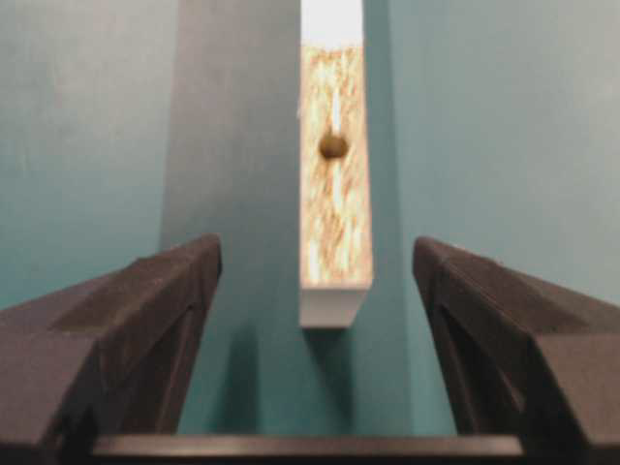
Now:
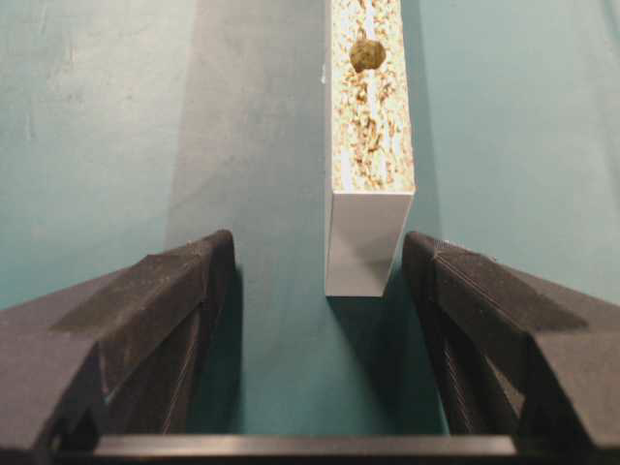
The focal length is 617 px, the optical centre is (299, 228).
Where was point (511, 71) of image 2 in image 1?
[466, 119]
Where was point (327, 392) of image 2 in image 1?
[298, 411]
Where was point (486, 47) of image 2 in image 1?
[445, 96]
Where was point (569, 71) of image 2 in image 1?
[516, 120]
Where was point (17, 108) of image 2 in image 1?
[30, 154]
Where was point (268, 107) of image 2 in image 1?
[251, 155]
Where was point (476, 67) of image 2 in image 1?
[435, 116]
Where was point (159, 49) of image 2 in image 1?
[153, 97]
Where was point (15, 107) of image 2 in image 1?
[28, 153]
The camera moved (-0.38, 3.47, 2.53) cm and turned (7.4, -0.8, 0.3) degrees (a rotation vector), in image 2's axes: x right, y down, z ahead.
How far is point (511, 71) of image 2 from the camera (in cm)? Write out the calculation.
In image 1: (466, 119)
Lens distortion: small
Corrected for the turn = (466, 119) rotated by (-7.4, 0.8, -0.3) degrees = (472, 199)
Parallax in y = 199 - 71 = 128 px
Pixels from centre = 199 - 228 = -29 px
Depth = (focal length * move down - pixels from centre * move ahead) / parallax = (617 * 3.47 - (-29) * 2.53) / 128 = (2140.99 - (-73.37)) / 128 = 2214.36 / 128 = 17.3 cm
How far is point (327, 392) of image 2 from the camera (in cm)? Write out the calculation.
In image 1: (298, 411)
Lens distortion: small
Corrected for the turn = (298, 411) rotated by (-7.4, 0.8, -0.3) degrees = (308, 502)
Parallax in y = 502 - 392 = 110 px
Pixels from centre = 502 - 228 = 274 px
Depth = (focal length * move down - pixels from centre * move ahead) / parallax = (617 * 3.47 - 274 * 2.53) / 110 = (2140.99 - 693.22) / 110 = 1447.77 / 110 = 13.2 cm
